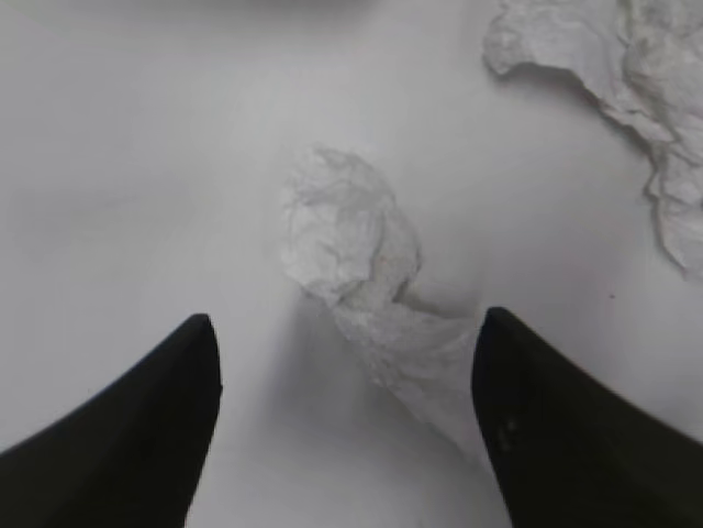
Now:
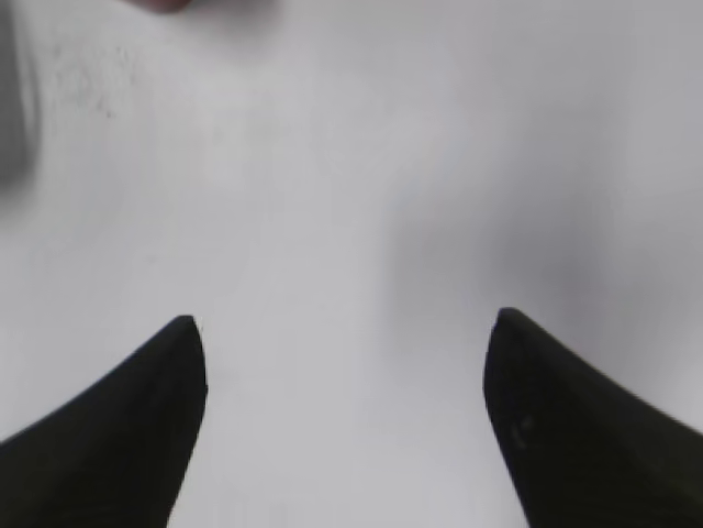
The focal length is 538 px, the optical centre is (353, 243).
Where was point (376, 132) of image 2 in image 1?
out of view
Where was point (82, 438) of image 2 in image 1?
on the gripper
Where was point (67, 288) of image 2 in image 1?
[368, 157]
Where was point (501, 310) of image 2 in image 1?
on the gripper
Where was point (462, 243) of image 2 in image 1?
out of view
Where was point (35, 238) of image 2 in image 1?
[361, 50]
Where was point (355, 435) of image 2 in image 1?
out of view
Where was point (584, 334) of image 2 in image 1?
out of view
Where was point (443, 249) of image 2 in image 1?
out of view
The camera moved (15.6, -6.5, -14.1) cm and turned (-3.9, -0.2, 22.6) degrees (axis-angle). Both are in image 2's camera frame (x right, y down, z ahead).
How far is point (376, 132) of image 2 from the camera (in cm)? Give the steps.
Same point in image 1: out of view, so can't triangulate
Depth by eye ~ 29.4 cm
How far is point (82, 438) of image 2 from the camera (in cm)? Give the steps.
Same point in image 1: it moves with the camera, so can't triangulate
Depth by eye ~ 7.4 cm
